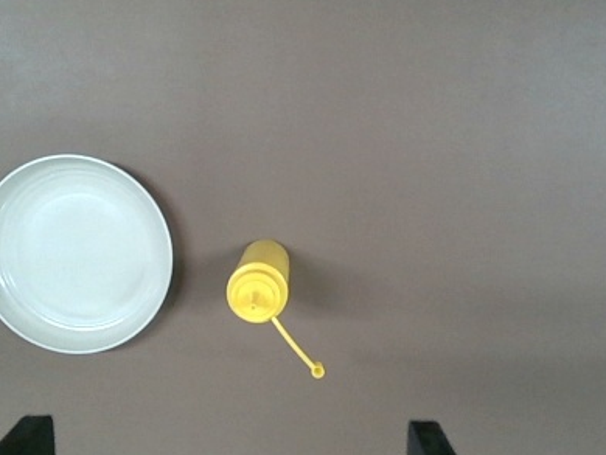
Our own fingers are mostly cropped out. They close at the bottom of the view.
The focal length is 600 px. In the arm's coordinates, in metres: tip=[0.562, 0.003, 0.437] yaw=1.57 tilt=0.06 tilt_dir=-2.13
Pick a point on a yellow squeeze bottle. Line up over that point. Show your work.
Yellow squeeze bottle: at (260, 281)
Going straight down, the gripper lands at: (282, 237)
Offset right in the image: about -0.012 m
Offset up in the image: about -0.014 m
Image right, in the arm's axes = (cos(yaw), sin(yaw)) = (cos(1.57), sin(1.57)) = (0.001, 1.000)
Image up, in the arm's axes = (-sin(yaw), cos(yaw)) = (-1.000, 0.001)
Move = offset right * image right + offset up * image up = -0.012 * (0.001, 1.000) + (-0.014) * (-1.000, 0.001) = (0.014, -0.012) m
New position = tip + move = (0.562, 0.003) + (0.014, -0.012) = (0.576, -0.009) m
Distance to move = sqrt(0.014^2 + (-0.012)^2) = 0.018 m
Lined up to begin with (within 0.02 m)? 0.018 < 0.02, so yes
